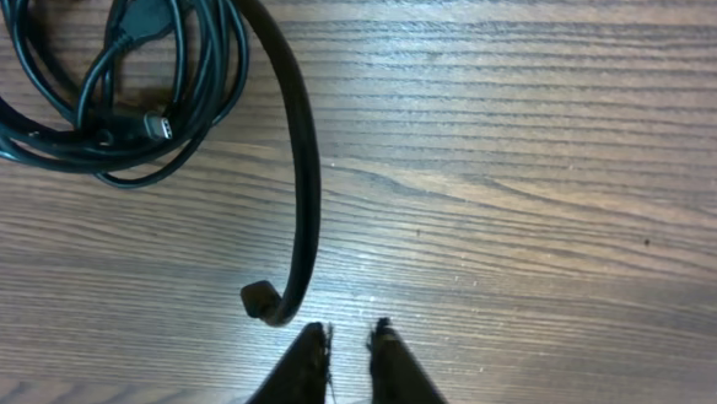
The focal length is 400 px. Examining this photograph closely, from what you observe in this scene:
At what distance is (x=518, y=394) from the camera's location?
0.931ft

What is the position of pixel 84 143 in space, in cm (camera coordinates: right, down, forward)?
(-11.4, -2.5, 16.4)

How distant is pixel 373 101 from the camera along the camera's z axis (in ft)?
0.669

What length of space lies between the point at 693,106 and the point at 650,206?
60 millimetres

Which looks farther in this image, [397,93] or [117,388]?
[117,388]

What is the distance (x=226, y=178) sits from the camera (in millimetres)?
210

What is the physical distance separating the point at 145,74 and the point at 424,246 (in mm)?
171

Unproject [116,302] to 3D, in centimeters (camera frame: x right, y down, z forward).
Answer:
(-14.0, 5.8, 22.8)

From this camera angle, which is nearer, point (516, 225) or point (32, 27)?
point (32, 27)

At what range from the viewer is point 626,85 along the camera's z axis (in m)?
0.214

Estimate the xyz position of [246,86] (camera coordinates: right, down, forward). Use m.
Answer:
(-0.055, -0.057, 0.195)

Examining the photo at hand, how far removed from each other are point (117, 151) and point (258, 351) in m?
0.146

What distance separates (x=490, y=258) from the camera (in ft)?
0.795

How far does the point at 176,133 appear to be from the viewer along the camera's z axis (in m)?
0.178

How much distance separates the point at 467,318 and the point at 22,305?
26.3 cm

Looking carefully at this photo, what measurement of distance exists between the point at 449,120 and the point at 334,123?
6.1 centimetres

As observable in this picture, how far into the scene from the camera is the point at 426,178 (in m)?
0.221

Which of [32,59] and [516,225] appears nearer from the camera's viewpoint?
[32,59]

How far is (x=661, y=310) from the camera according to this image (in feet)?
0.885

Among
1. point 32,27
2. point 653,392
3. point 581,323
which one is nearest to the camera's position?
point 32,27

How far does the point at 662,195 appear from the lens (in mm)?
239

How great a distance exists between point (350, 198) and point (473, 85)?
8.7 cm

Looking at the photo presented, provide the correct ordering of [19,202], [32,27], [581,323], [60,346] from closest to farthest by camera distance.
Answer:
[32,27] < [19,202] < [60,346] < [581,323]
